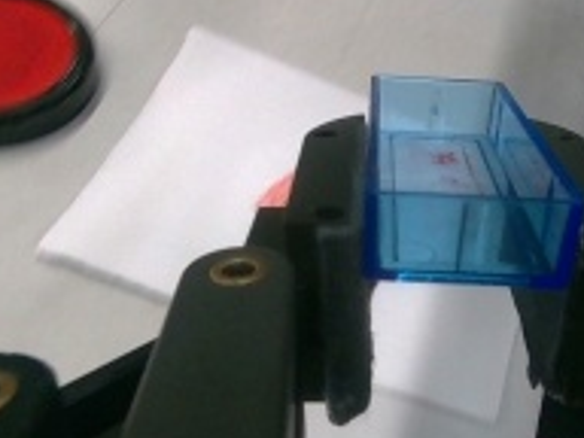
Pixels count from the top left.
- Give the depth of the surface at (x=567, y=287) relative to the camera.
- approximately 8.1 cm
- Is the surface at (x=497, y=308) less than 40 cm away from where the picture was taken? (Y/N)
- Y
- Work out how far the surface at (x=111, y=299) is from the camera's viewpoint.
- approximately 20.9 cm
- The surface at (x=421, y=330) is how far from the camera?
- approximately 21.1 cm
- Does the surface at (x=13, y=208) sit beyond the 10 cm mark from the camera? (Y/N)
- Y
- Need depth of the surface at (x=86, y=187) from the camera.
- approximately 23.1 cm
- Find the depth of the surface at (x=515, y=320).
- approximately 21.5 cm
